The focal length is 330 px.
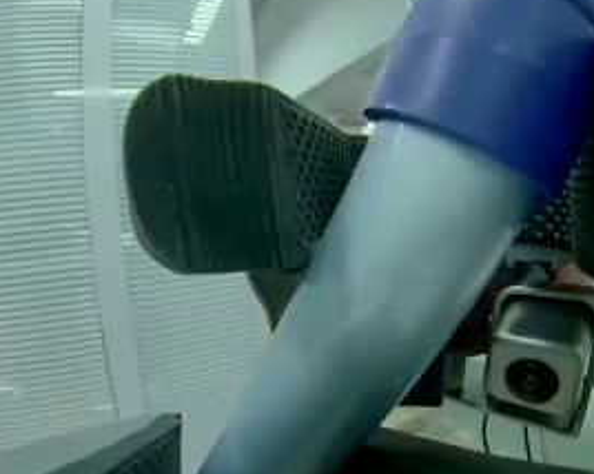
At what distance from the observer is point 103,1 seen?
83.1 centimetres

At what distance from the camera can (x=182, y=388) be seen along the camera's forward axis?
104.8cm

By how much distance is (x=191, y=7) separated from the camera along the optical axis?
99.4 centimetres

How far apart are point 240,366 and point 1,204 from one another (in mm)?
962

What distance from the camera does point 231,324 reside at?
1133 millimetres

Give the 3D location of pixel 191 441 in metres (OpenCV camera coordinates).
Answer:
(-0.366, 0.763, 1.069)

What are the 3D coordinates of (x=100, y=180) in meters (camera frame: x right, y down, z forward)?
(-0.578, -0.175, 0.880)

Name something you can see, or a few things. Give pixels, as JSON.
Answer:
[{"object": "grey-blue pole", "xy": [349, 326]}]

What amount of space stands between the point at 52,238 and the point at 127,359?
0.46 metres

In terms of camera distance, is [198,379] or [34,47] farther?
[198,379]

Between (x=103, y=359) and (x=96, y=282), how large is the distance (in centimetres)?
25.7

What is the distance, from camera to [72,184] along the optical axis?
83.4cm

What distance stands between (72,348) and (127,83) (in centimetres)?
85.7

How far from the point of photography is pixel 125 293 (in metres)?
0.93

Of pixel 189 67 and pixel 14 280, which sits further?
pixel 189 67

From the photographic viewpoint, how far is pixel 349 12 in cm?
271.9

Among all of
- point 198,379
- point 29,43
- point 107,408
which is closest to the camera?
point 29,43

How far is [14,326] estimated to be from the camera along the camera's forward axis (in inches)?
29.51
